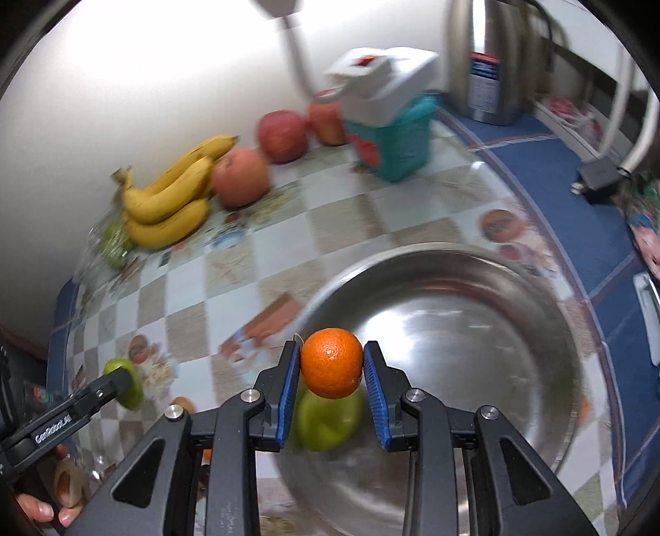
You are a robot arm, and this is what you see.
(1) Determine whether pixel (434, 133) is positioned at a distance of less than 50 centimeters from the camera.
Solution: yes
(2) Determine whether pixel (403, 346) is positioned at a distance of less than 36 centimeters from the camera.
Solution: yes
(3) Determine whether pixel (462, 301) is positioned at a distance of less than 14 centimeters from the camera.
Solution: no
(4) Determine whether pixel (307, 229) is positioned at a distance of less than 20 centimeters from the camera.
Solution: no
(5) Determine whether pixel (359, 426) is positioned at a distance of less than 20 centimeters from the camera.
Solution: yes
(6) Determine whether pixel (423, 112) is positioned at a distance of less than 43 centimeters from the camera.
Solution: yes
